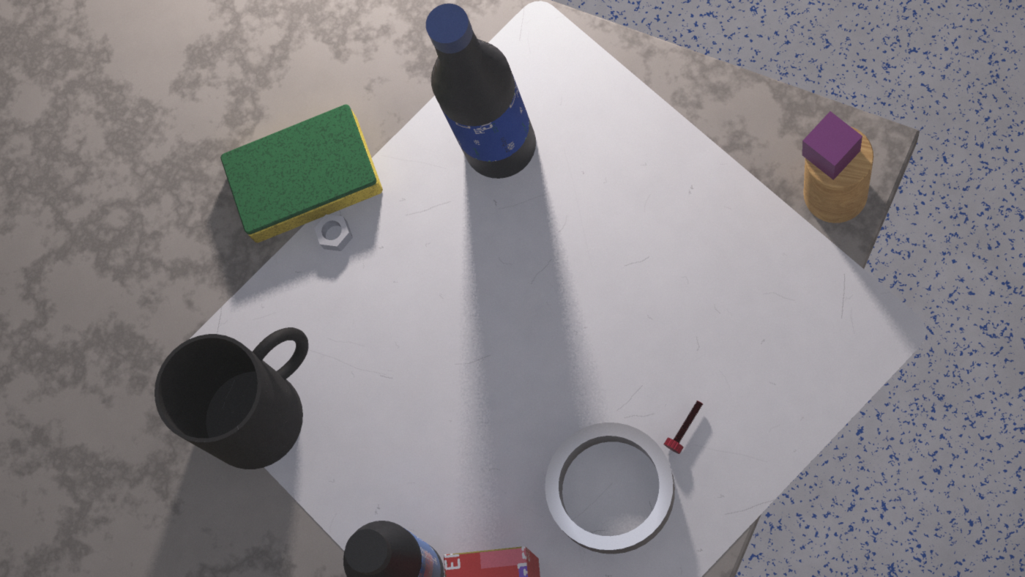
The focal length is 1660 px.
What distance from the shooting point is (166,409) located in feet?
4.064

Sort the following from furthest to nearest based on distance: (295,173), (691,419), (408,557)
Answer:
(295,173) → (691,419) → (408,557)

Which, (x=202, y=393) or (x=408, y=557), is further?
(x=202, y=393)

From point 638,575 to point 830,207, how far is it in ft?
1.035

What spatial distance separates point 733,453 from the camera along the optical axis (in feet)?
4.152

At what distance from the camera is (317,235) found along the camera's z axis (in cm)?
135.2

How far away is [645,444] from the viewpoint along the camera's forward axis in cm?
125.3

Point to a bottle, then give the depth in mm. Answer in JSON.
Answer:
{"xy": [389, 553], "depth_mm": 1147}

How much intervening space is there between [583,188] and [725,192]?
0.114m

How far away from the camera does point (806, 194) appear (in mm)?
1289

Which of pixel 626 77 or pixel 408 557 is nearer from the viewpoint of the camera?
pixel 408 557

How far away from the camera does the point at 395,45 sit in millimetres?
1405

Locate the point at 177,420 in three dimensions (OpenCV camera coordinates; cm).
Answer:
(-25.3, 10.0, 125.6)

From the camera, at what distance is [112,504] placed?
1330 mm

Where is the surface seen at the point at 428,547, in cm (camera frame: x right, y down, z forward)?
(-6.3, 19.3, 124.3)

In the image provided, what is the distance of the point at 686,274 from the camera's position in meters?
1.310

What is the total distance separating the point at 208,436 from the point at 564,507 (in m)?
0.293

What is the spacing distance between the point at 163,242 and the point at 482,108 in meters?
0.328

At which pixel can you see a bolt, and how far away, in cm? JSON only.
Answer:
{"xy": [682, 430], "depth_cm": 126.7}
